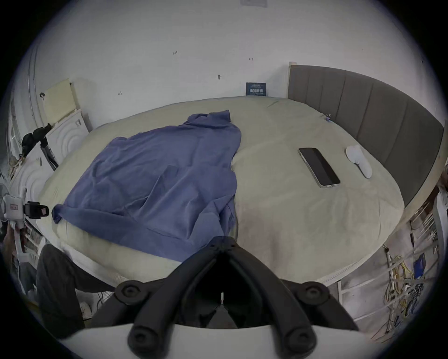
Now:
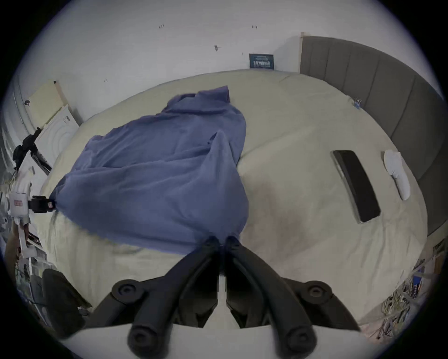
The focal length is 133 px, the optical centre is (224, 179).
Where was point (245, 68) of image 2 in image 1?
[242, 95]
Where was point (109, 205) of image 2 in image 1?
[146, 176]
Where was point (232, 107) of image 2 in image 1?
[232, 124]
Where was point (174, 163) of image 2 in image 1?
[196, 153]
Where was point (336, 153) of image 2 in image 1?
[301, 149]
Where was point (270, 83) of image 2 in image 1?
[260, 108]
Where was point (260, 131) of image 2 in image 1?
[250, 138]
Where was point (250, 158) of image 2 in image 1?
[243, 152]
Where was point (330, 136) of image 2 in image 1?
[298, 140]
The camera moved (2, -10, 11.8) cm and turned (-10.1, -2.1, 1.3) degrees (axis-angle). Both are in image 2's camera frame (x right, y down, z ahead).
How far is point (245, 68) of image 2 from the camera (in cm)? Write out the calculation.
Match in image 1: (242, 95)
Lens distortion: too large to triangulate
Estimated depth ≈ 71.7 cm
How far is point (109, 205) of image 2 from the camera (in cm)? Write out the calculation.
Match in image 1: (146, 176)
Lens distortion: too large to triangulate
Estimated depth ≈ 17.5 cm
